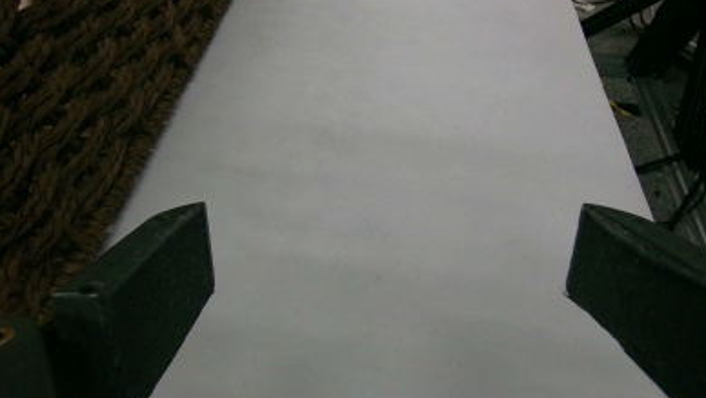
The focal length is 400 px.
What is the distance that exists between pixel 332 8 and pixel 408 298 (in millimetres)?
176

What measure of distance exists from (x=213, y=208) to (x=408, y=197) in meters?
0.07

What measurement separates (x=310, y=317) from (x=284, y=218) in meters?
0.04

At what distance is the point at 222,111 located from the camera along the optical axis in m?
0.18

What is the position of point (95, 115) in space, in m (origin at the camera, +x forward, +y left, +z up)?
(0.131, 0.086, 0.028)

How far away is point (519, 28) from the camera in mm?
218

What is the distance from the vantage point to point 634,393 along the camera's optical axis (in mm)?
115

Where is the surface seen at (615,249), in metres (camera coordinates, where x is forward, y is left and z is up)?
(0.074, -0.049, -0.010)

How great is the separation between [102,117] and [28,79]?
32mm

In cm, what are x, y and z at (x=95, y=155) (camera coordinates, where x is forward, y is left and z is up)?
(13.1, 8.6, 1.5)

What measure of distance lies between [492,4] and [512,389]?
21.0cm

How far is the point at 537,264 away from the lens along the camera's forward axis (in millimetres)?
137

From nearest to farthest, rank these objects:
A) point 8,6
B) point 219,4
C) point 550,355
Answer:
1. point 8,6
2. point 550,355
3. point 219,4

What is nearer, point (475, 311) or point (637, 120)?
point (475, 311)

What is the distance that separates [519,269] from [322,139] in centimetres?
9.2

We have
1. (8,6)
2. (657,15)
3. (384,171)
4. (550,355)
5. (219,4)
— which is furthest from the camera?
(657,15)

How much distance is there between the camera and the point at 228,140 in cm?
16.7

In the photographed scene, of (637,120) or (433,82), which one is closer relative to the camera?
(433,82)

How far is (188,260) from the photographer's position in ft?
0.25

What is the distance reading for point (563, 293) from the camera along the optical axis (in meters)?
0.13

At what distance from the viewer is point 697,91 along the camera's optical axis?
92.0cm

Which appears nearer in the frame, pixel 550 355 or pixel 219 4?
pixel 550 355

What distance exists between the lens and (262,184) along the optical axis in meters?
0.15
